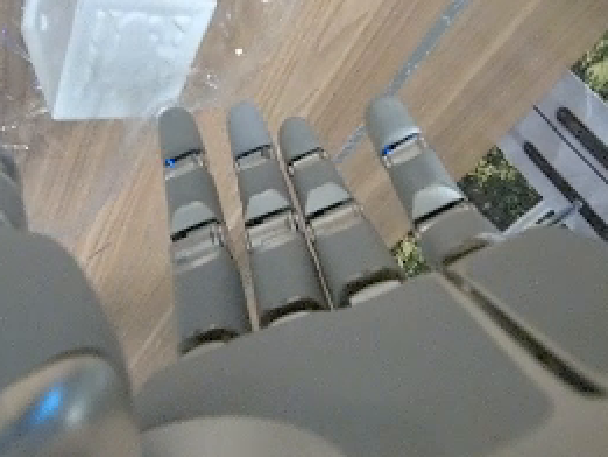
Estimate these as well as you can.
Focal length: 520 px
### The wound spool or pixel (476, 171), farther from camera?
not in this picture

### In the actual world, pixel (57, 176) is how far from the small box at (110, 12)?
14.4cm

